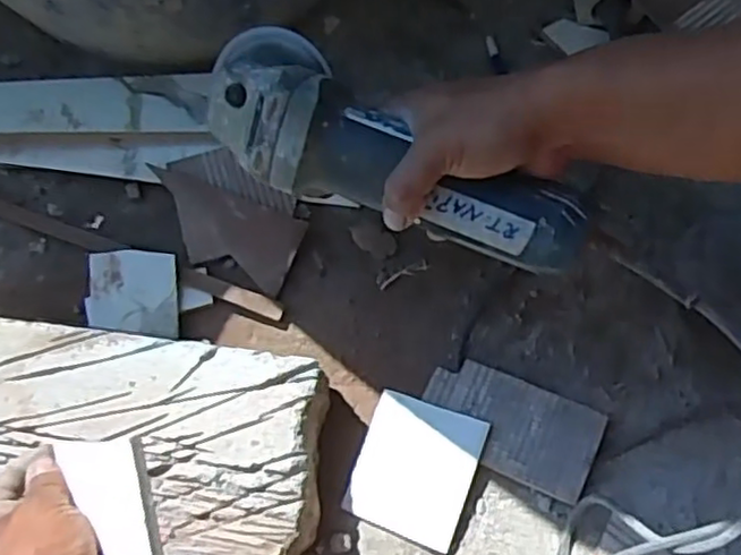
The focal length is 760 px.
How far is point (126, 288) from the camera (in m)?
0.681
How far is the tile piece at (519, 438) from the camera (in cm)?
62.1
